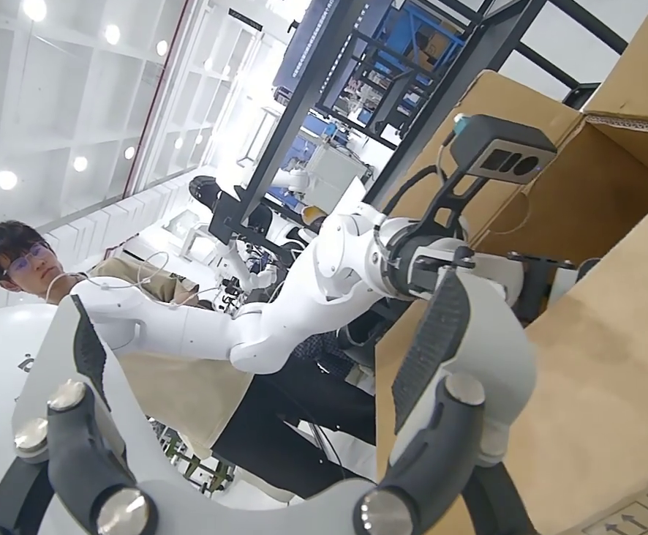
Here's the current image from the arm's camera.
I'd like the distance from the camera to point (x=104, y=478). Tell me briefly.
Depth: 2.3 in.
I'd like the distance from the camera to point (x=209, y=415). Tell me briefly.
Depth: 38.7 in.
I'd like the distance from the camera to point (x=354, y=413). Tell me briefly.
Depth: 45.6 in.
